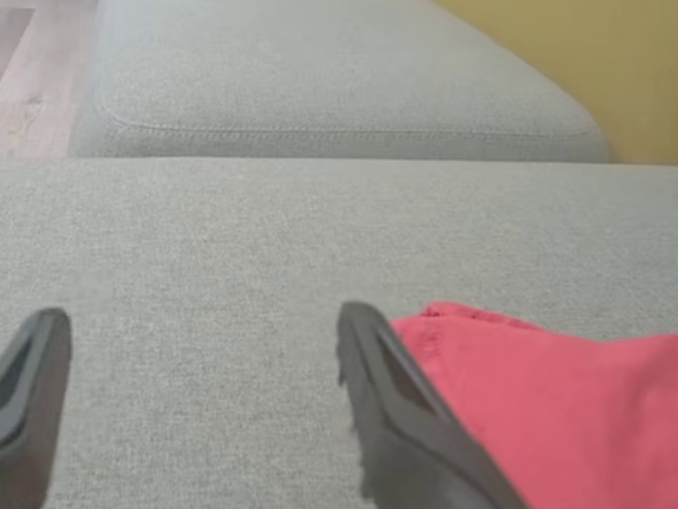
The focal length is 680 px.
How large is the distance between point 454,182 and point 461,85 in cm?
30.0

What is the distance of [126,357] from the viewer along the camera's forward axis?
0.285m

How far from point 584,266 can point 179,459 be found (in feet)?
0.842

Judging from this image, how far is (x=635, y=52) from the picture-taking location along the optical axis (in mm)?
804

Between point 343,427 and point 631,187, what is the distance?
34.6cm

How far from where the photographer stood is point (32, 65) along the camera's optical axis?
1718 mm

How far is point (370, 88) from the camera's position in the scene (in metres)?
0.722

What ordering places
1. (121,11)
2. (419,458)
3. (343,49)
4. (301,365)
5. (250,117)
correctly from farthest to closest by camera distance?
(121,11)
(343,49)
(250,117)
(301,365)
(419,458)

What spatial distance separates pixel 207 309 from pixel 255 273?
0.130 feet

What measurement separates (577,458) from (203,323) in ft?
0.537

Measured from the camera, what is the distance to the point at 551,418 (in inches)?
9.38

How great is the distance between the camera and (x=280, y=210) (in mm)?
421

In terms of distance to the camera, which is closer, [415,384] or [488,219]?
[415,384]

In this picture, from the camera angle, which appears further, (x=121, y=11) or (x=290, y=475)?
(x=121, y=11)

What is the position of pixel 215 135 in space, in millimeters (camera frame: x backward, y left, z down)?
(-640, 118, -115)

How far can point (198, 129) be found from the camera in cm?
63.8

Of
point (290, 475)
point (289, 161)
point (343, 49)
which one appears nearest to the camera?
point (290, 475)

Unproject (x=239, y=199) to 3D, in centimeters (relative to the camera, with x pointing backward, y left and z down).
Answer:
(-42.7, 6.3, -3.5)

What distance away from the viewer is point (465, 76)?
776 millimetres

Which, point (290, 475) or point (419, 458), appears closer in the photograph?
point (419, 458)

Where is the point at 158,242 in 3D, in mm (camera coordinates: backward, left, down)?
(-366, 99, -7)

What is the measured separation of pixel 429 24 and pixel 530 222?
0.580 meters

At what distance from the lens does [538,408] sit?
0.241 metres
